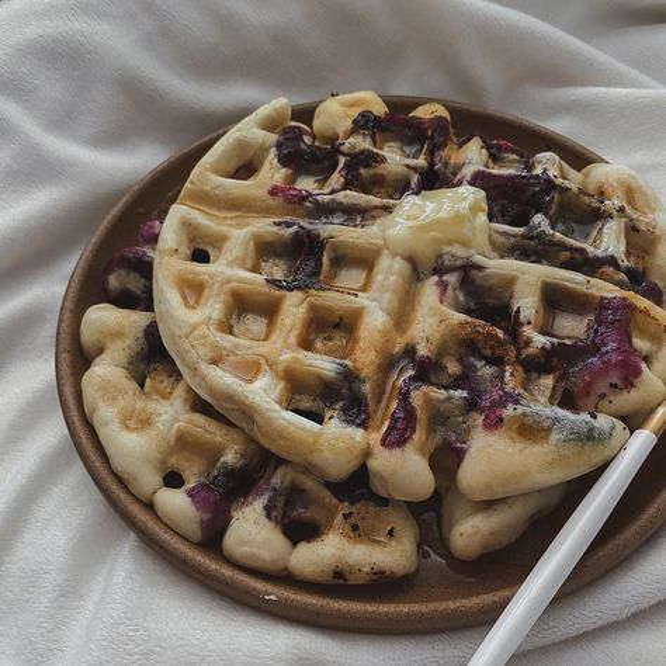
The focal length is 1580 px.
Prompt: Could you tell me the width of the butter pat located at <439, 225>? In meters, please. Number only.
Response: 0.037

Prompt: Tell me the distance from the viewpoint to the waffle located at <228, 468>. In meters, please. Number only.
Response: 0.535

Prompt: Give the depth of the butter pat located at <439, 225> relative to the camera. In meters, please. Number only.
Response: 0.550

